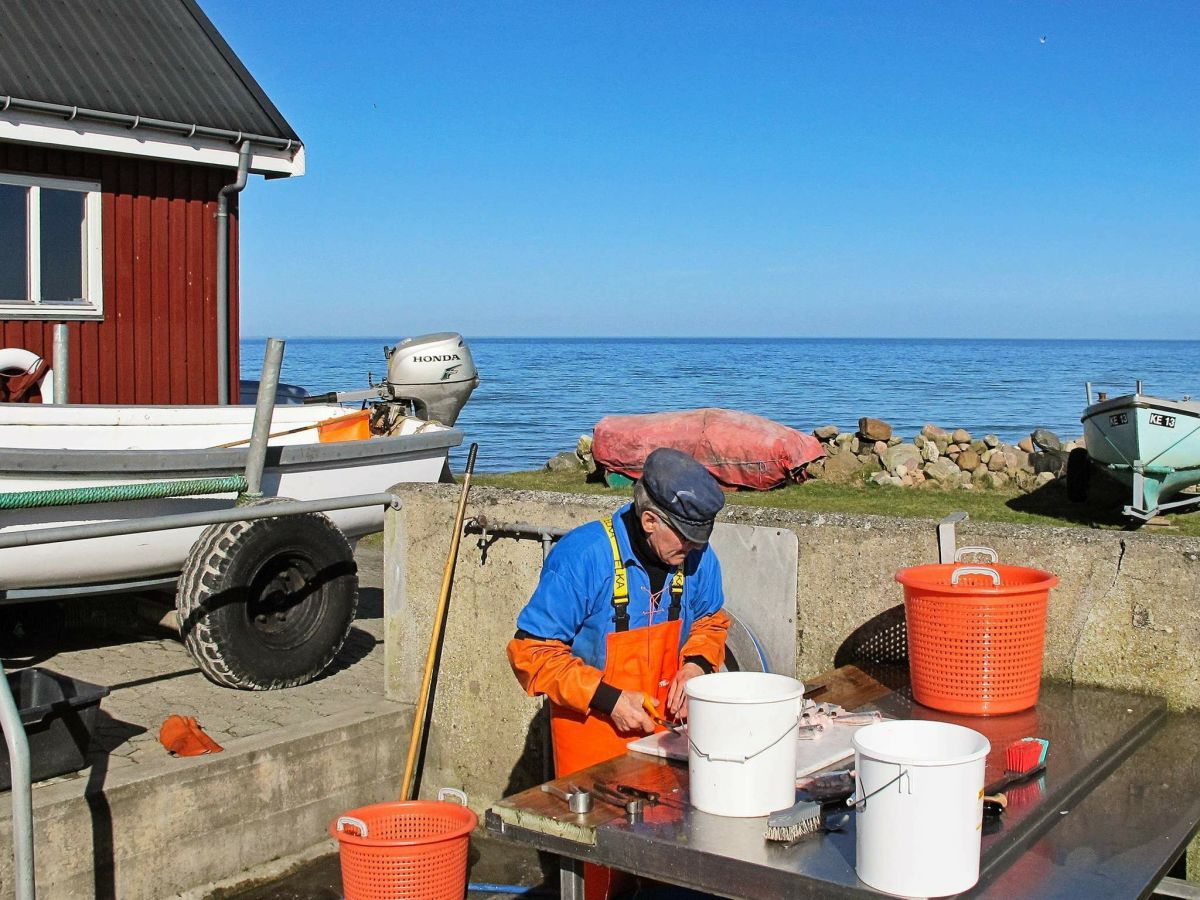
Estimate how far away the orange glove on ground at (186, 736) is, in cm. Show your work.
Opposite edges: (163, 747), (222, 747)
Actual span parallel to the image plane ≈ 28.6 cm
Apparent span = 222 - 163 = 59 px
Focal length ≈ 1270 px
Distance = focal length × actual span / apparent span = 1270 × 28.6 / 59 = 615.6 cm
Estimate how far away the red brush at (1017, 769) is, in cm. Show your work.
Opposite edges: (1039, 737), (1000, 810)
Actual span parallel to the image plane ≈ 22.7 cm
Apparent span = √((1039 - 1000)² + (810 - 737)²) = 83 px
Distance = focal length × actual span / apparent span = 1270 × 22.7 / 83 = 347.3 cm
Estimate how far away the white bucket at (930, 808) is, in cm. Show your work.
Opposite edges: (920, 719), (920, 898)
Actual span parallel to the image plane ≈ 38.6 cm
Apparent span = 898 - 719 = 179 px
Distance = focal length × actual span / apparent span = 1270 × 38.6 / 179 = 273.9 cm
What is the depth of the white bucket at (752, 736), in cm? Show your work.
Opposite edges: (745, 672), (745, 818)
Actual span parallel to the image plane ≈ 36.7 cm
Apparent span = 818 - 672 = 146 px
Distance = focal length × actual span / apparent span = 1270 × 36.7 / 146 = 319.2 cm
